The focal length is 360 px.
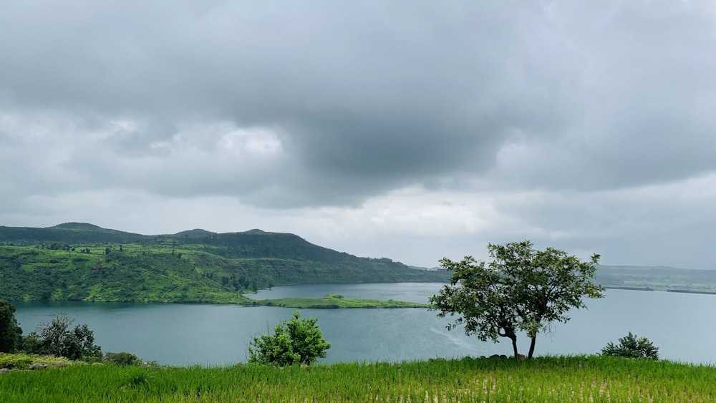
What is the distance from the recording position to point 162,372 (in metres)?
15.5

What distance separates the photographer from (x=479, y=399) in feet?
41.3

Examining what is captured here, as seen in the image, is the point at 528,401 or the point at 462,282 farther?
the point at 462,282

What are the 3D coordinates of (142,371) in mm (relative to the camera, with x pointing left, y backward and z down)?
(9110, -15023, 7192)

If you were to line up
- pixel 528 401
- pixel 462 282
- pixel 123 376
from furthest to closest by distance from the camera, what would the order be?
pixel 462 282
pixel 123 376
pixel 528 401

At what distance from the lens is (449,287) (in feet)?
69.8

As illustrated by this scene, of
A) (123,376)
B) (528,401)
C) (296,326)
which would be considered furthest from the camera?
(296,326)

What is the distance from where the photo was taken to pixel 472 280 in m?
20.6

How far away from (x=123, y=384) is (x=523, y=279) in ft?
64.3

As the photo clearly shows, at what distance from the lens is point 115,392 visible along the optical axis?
12500 mm

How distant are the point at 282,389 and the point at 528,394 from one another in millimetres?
9033

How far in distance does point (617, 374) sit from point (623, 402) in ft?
17.9

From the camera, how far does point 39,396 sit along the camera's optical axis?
1139 centimetres

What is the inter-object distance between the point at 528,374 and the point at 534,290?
526 centimetres

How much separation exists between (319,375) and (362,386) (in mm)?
2698

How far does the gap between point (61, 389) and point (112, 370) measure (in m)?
3.27

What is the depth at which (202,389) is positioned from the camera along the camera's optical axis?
525 inches

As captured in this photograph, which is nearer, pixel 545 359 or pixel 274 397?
pixel 274 397

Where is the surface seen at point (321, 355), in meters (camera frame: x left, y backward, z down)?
(3.24, -31.31, 13.54)

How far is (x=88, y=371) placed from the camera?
14.9 metres

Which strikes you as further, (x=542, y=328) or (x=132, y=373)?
(x=542, y=328)

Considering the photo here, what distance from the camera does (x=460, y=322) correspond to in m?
20.1

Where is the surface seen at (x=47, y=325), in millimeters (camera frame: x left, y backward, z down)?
(44440, -50969, 17735)
